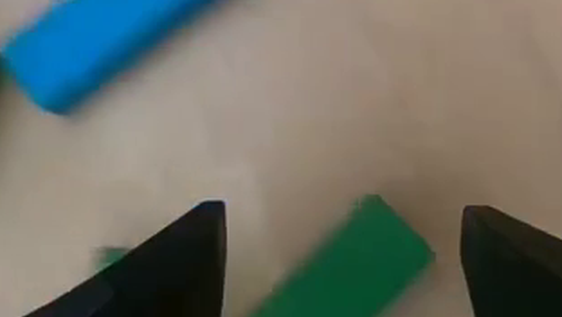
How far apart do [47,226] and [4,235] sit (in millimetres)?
14

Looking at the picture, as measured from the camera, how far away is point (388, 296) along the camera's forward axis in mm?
157

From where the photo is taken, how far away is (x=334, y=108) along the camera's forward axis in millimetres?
174

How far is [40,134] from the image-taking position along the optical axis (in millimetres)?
178

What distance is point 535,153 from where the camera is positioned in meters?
0.170

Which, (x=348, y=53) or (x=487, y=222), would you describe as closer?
(x=487, y=222)

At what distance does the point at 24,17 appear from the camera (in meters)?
0.181

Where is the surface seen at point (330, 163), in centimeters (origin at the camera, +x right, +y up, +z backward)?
(1.5, -0.1, -17.3)

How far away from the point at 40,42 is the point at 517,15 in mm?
140

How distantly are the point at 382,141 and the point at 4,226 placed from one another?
0.117 m

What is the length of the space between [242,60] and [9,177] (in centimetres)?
8.0

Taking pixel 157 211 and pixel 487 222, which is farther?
pixel 157 211

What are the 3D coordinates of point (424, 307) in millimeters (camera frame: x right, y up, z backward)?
(41, -42, -168)

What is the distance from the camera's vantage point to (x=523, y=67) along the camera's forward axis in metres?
0.172

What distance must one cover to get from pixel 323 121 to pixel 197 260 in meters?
0.096

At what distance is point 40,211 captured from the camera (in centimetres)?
17.6

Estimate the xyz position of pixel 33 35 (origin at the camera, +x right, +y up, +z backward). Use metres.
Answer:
(-0.070, 0.035, -0.163)

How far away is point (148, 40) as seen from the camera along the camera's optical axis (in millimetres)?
167

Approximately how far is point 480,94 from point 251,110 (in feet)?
0.223

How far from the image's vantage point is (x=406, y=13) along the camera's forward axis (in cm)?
17.5

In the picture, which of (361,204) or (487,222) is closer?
(487,222)
